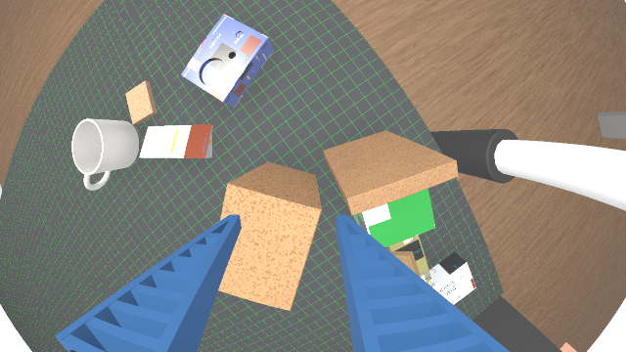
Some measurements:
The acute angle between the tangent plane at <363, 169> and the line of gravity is 10°.
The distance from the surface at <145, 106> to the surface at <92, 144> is 12 cm.
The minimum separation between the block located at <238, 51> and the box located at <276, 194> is 9 cm.
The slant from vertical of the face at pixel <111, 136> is 0°.
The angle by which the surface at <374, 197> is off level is 10°.
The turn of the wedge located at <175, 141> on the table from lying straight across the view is 2°.
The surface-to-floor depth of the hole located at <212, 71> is 1 cm.
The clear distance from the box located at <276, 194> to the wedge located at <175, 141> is 8 cm.
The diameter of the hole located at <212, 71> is 4 cm.
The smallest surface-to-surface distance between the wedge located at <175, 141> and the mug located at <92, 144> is 2 cm.
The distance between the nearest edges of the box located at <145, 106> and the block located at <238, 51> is 8 cm.
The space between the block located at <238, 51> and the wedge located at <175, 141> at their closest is 4 cm.
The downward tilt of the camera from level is 82°.
